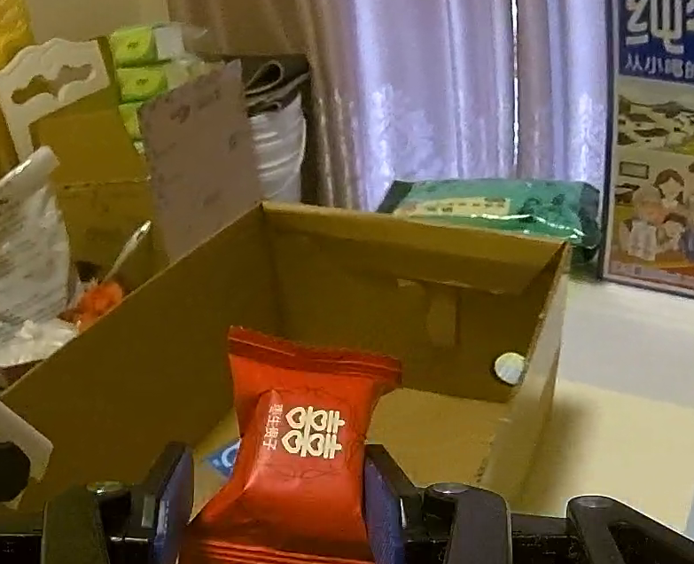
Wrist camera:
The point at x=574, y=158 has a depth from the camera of 148 cm.
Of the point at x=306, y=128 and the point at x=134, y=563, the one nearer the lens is the point at x=134, y=563.
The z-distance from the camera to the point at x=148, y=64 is 134 cm.
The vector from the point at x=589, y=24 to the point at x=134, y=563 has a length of 149 cm.
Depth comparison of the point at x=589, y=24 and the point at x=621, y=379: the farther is the point at x=589, y=24.
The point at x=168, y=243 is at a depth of 118 cm.
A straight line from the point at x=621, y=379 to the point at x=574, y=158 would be 113 cm long.
